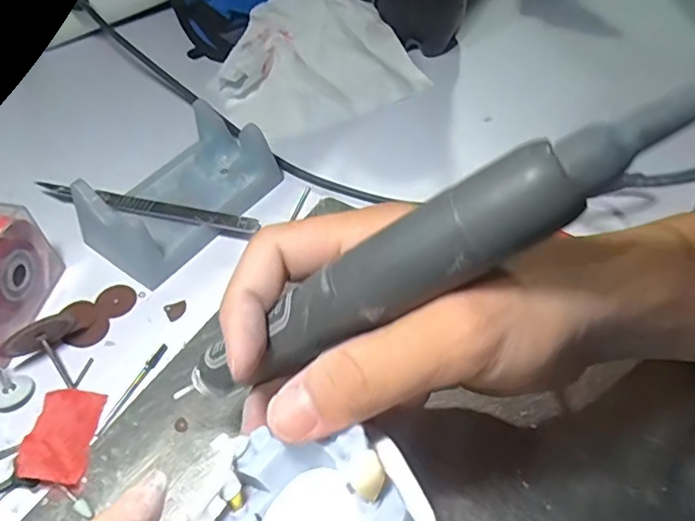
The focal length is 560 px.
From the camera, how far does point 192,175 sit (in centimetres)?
34.6

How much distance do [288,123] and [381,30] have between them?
0.346 feet

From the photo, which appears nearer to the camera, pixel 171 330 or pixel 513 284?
pixel 513 284

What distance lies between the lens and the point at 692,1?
0.448m

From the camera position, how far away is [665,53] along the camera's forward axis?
0.420 meters

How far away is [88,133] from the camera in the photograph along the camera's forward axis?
38.6 cm

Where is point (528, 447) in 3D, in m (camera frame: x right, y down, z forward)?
(0.077, 0.080, 0.241)

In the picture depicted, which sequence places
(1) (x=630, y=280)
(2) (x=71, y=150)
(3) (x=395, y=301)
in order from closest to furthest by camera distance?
1. (3) (x=395, y=301)
2. (1) (x=630, y=280)
3. (2) (x=71, y=150)

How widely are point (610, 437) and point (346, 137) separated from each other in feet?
0.768

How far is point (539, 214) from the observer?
0.149 m

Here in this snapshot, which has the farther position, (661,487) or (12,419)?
(12,419)

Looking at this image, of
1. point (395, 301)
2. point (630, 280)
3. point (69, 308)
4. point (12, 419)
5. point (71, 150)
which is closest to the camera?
point (395, 301)

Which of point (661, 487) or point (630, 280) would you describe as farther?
point (661, 487)

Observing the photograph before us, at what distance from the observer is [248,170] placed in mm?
336

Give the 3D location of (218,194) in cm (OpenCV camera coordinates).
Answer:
(-7.6, -3.9, 33.5)

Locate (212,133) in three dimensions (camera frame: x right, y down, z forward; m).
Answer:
(-0.083, -0.078, 0.345)

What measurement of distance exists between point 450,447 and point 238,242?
153 mm

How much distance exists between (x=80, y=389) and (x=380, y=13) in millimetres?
323

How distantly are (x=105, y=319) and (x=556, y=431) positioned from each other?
223mm

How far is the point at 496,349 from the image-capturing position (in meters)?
0.165

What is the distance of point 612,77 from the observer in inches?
17.06

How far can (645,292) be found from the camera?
7.54 inches

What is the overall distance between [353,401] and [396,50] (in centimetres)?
31.7
